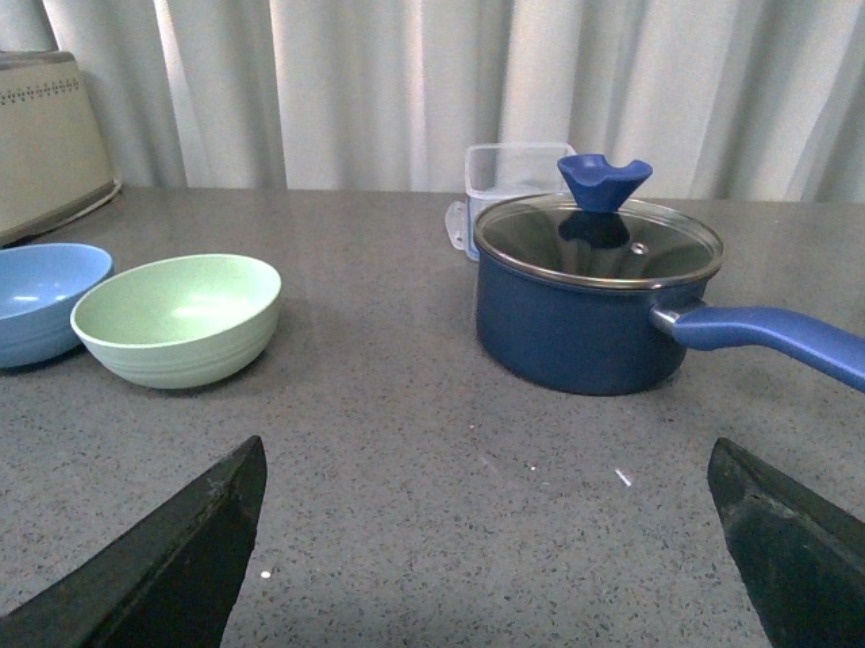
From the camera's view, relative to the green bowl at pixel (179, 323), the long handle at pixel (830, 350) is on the right.
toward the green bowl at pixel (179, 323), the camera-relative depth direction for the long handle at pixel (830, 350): farther
